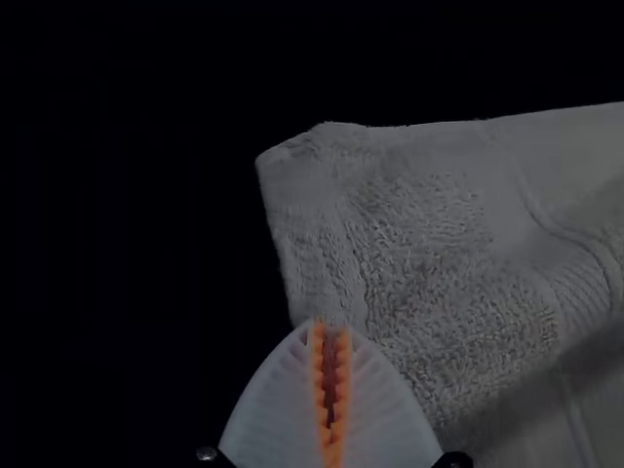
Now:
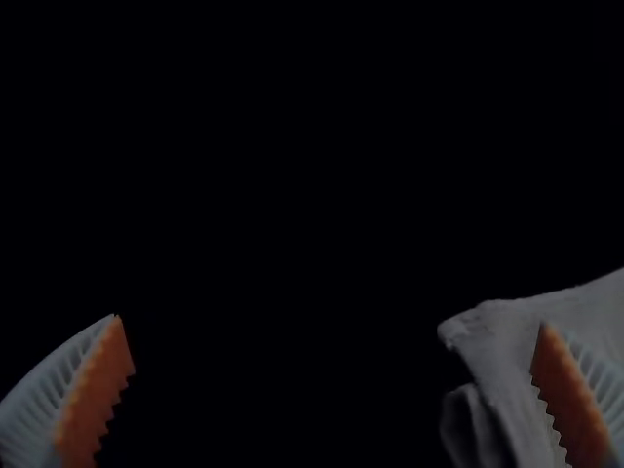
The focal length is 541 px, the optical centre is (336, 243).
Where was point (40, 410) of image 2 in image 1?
on the gripper
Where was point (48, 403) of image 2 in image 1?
on the gripper
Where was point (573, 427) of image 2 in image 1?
on the gripper
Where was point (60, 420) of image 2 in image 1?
on the gripper
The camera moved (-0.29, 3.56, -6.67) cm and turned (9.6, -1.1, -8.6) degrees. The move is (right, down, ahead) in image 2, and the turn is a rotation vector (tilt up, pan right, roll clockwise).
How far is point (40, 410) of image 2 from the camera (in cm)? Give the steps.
Match in image 1: it moves with the camera, so can't triangulate
Depth by eye: about 8.1 cm
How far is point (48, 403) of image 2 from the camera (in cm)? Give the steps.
Match in image 1: it moves with the camera, so can't triangulate
Depth by eye: about 8.3 cm
